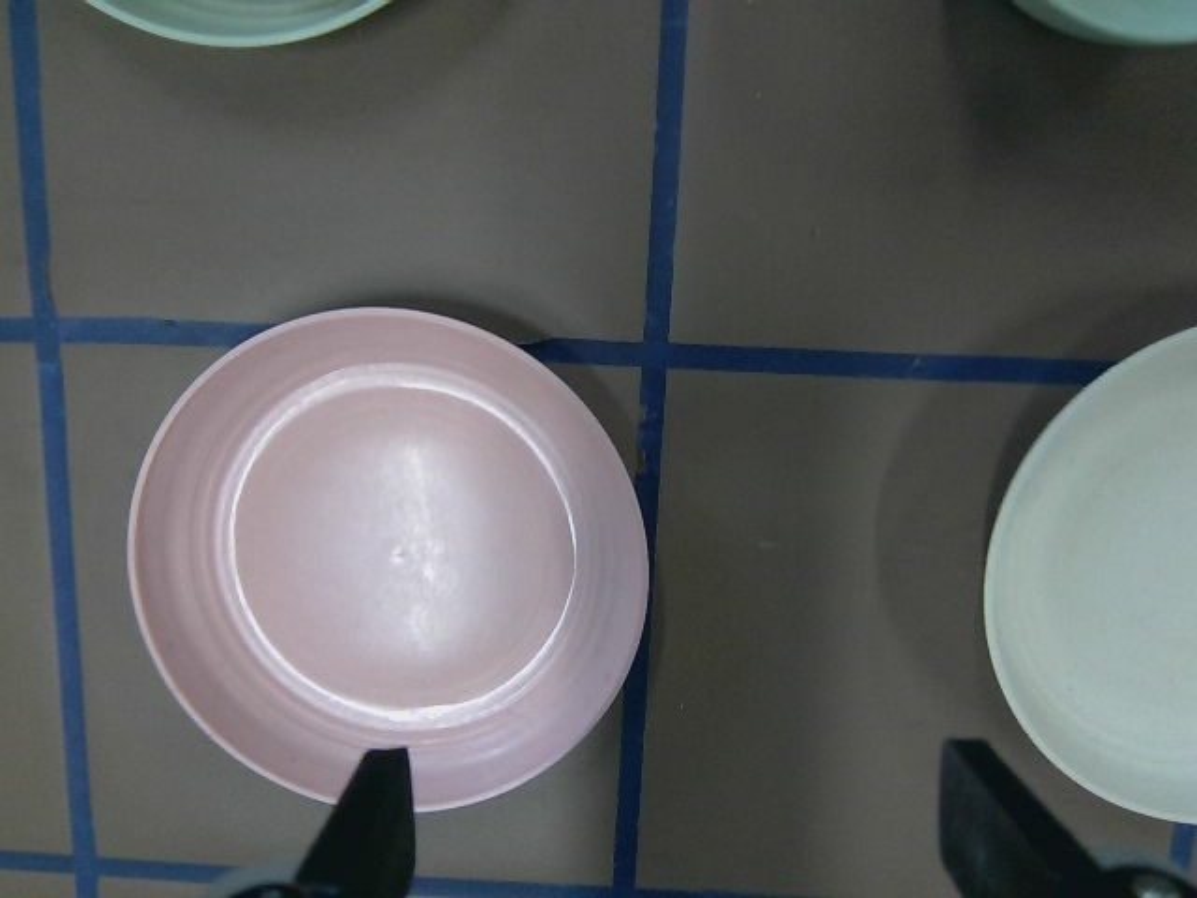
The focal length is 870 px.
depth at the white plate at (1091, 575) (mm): 346
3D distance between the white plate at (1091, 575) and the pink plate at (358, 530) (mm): 296
